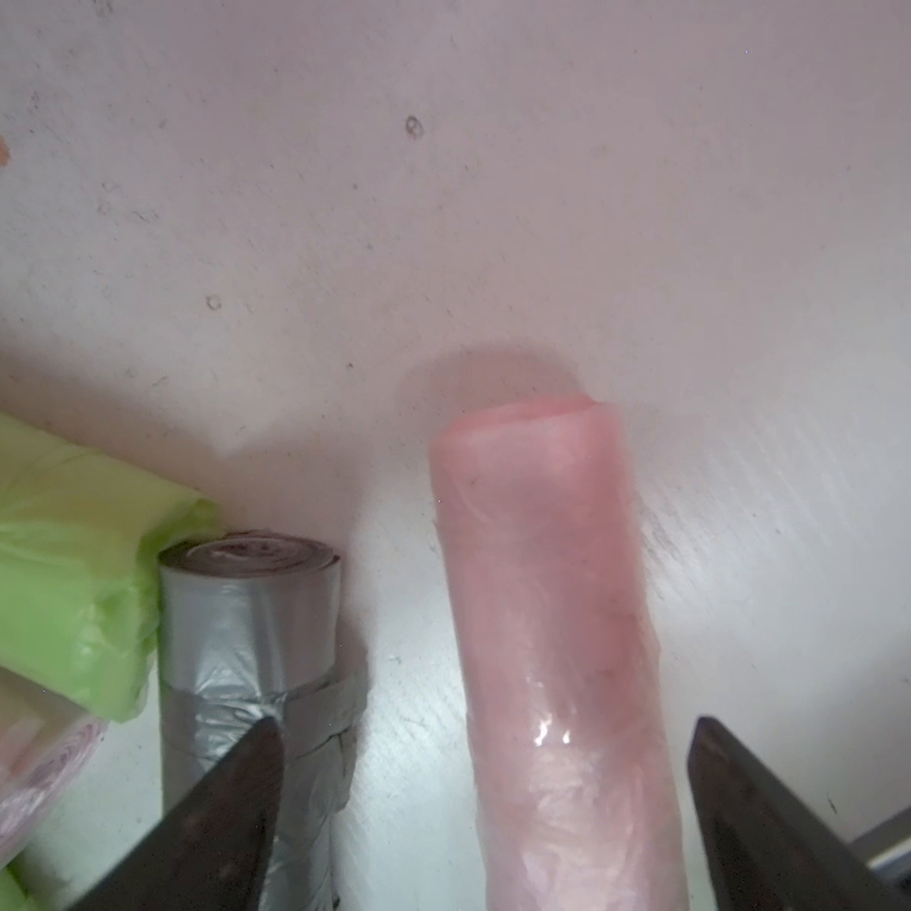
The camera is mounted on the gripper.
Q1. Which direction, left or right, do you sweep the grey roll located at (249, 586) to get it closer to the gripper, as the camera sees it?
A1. right

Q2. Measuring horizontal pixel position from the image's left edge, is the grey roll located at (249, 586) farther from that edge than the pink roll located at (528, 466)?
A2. no

